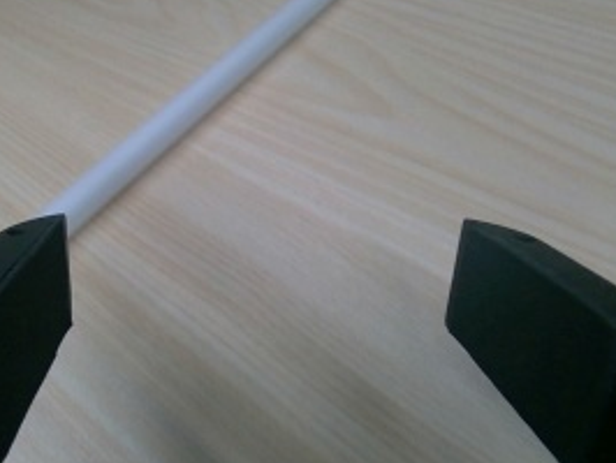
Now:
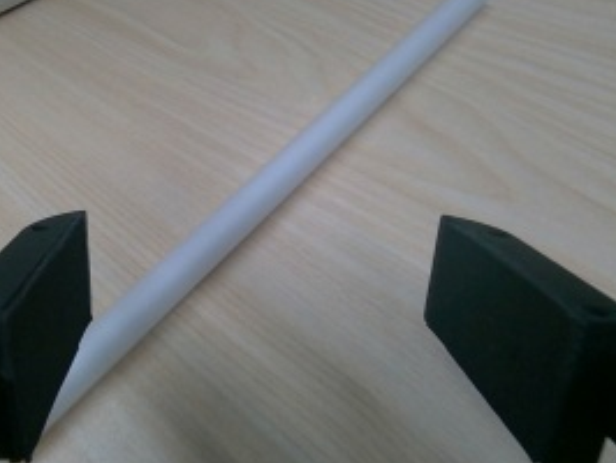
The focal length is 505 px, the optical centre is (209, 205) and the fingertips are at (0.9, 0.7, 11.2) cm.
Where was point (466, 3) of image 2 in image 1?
out of view
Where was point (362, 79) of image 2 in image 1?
[266, 23]
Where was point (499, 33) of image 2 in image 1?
out of view
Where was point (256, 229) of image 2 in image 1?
[168, 152]
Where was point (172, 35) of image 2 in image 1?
out of view
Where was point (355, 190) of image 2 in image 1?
[256, 116]
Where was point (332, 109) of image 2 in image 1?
[237, 47]
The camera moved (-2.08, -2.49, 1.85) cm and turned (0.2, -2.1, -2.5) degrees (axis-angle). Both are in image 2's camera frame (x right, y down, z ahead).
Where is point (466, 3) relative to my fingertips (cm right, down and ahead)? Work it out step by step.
Match in image 1: out of view, so can't triangulate
Depth by eye ≈ 19.3 cm
Right of the camera = (x - centre x) · depth / focal length = (466 - 209) · 19.3 / 505 = 9.8 cm
Down from the camera = (y - centre y) · depth / focal length = (3 - 205) · 19.3 / 505 = -7.7 cm
Offset = (right, down, depth) - fingertips = (9.8, -7.7, 19.3) - (0.9, 0.7, 11.2) = (8.9, -8.4, 8.1) cm
Between the fingers? no
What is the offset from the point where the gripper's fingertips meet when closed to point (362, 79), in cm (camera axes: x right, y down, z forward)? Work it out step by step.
Match in image 1: (266, 23)
Lens distortion: small
Without the rotation = (266, 23) rotated by (-0.2, 2.1, 2.5) degrees = (293, 27)
Parallax in x = 293 - 362 = -69 px
Pixels from centre = 293 - 209 = 84 px
Depth = (focal length · move right - pixels from centre · move ahead) / parallax = (505 · (-2.08) - 84 · 1.85) / (-69) = (-1050.4 - 155.4) / (-69) = -1205.8 / (-69) = 17.5 cm
Right of the camera = (x - centre x) · depth / focal length = (362 - 209) · 17.5 / 505 = 5.3 cm
Down from the camera = (y - centre y) · depth / focal length = (79 - 205) · 17.5 / 505 = -4.4 cm
Offset = (right, down, depth) - fingertips = (5.3, -4.4, 17.5) - (0.9, 0.7, 11.2) = (4.4, -5.1, 6.3) cm
Between the fingers? no
